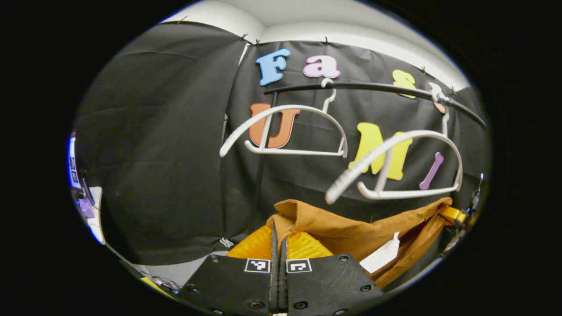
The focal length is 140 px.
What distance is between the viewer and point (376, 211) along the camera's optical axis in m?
0.61

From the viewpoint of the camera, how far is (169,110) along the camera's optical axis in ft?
1.59

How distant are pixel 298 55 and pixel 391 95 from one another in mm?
614

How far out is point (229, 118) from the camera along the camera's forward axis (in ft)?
2.66

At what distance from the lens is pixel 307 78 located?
0.66 meters

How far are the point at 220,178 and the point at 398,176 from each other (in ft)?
3.47

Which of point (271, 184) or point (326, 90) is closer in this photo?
point (326, 90)

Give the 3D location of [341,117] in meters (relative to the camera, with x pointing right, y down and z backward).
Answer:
(0.286, -0.247, -0.638)

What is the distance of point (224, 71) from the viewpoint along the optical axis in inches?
25.46

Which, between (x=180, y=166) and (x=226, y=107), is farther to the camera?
(x=226, y=107)

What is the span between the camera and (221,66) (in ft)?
2.02

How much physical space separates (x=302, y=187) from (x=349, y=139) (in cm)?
37.3

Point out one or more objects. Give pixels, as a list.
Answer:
- hanger [395, 164]
- brown garment [351, 230]

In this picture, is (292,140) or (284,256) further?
(292,140)

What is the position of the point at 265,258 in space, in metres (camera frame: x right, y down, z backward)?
(-0.012, 0.072, -0.071)

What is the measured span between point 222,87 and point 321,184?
851 mm

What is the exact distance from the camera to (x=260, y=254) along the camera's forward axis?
0.245 ft

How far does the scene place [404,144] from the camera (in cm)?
50.3
